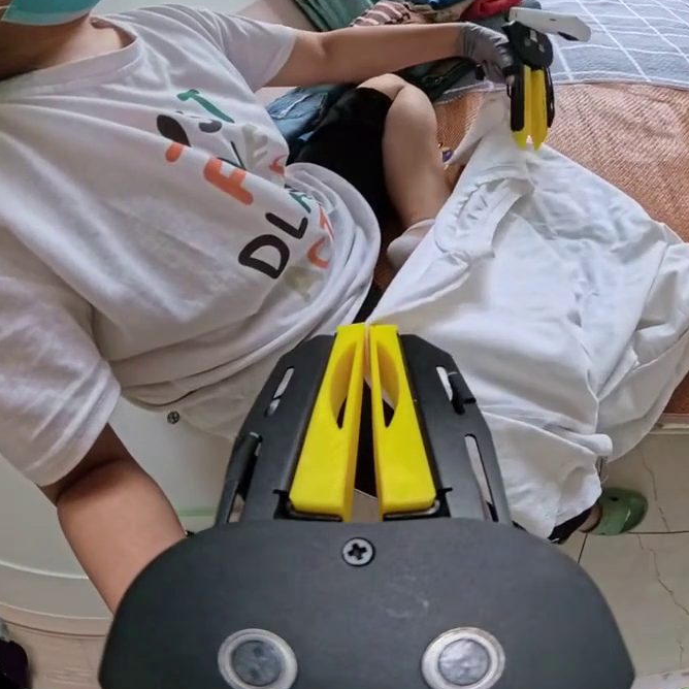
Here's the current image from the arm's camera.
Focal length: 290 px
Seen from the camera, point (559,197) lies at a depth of 0.406 m.
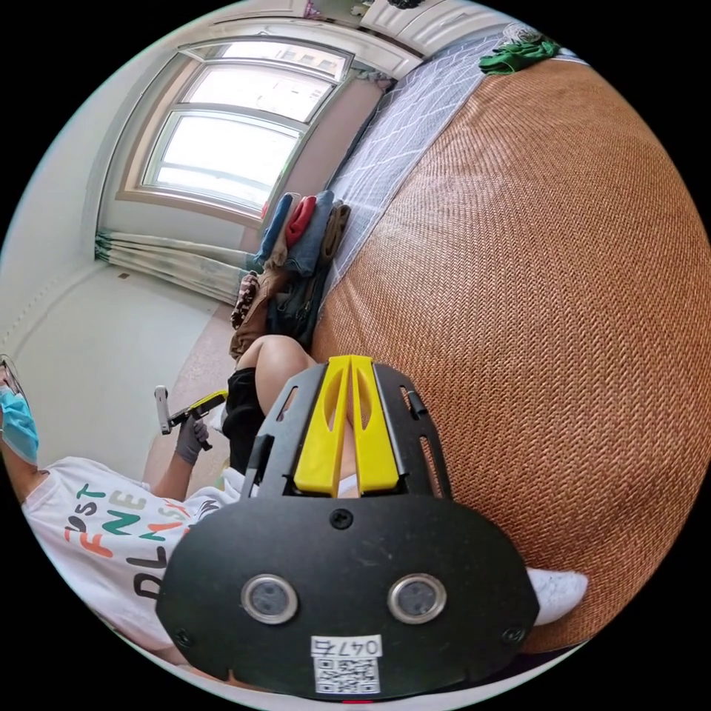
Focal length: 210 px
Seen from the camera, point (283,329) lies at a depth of 1.075 m.
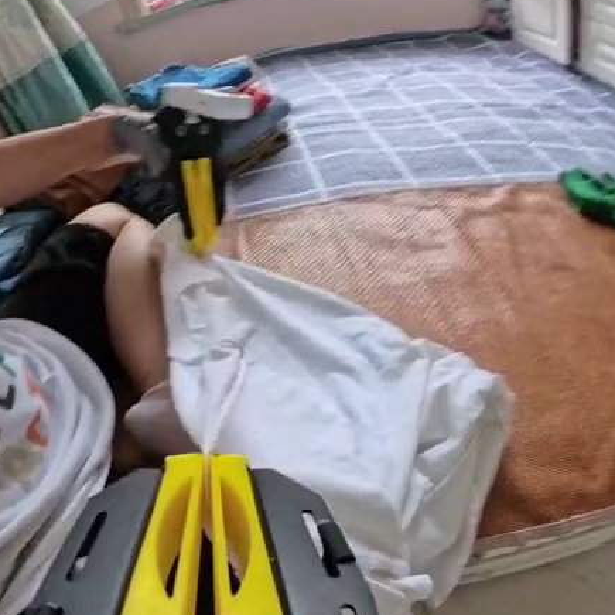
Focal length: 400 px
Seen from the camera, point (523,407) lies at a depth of 0.585 m.
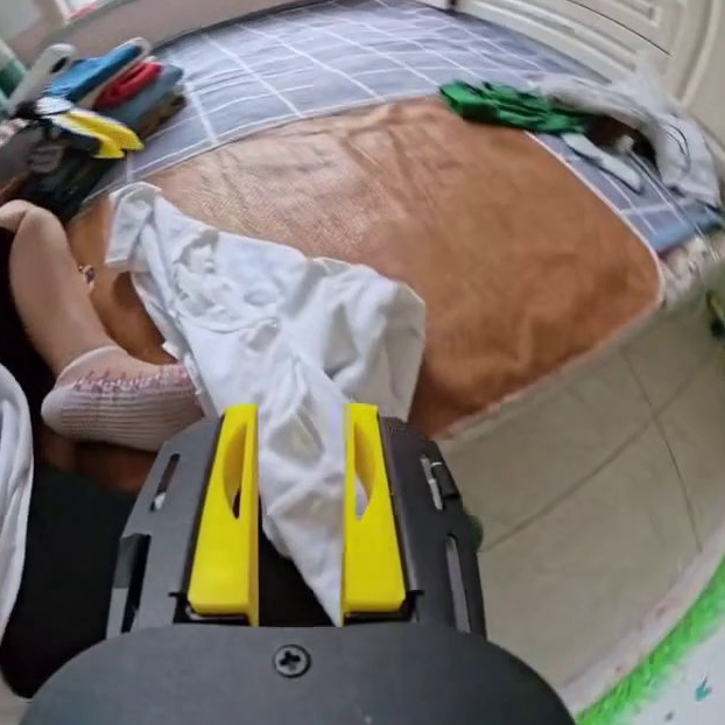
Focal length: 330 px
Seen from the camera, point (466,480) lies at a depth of 1.034 m.
